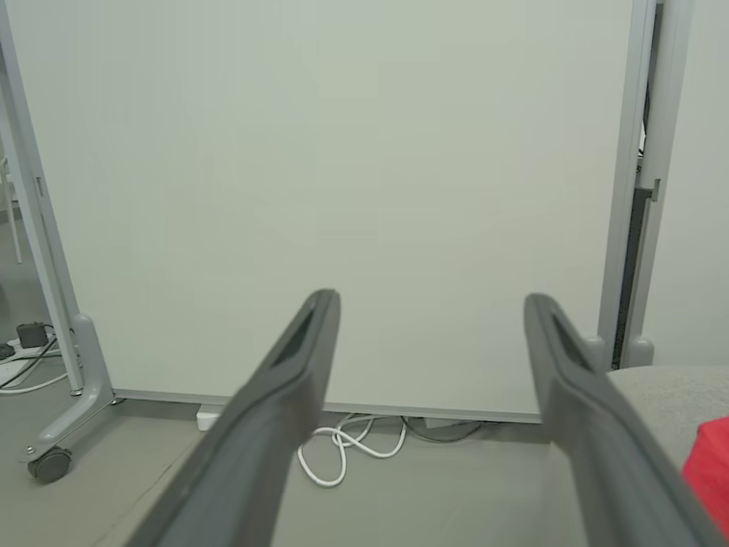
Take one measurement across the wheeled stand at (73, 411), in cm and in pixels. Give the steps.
Real span ≈ 26.1 cm
Edge pixels: (45, 483), (99, 345)
Apparent span = √((99 − 45)² + (483 − 345)²) = 148 px
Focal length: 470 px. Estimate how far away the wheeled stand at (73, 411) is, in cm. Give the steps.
Depth = focal length × real span ÷ apparent span = 470 × 26.1 ÷ 148 = 82.9 cm
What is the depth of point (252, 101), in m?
0.725
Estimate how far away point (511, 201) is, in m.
0.732
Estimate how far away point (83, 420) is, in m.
0.888
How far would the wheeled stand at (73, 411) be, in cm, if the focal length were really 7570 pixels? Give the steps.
Depth = focal length × real span ÷ apparent span = 7570 × 26.1 ÷ 148 = 1335.0 cm
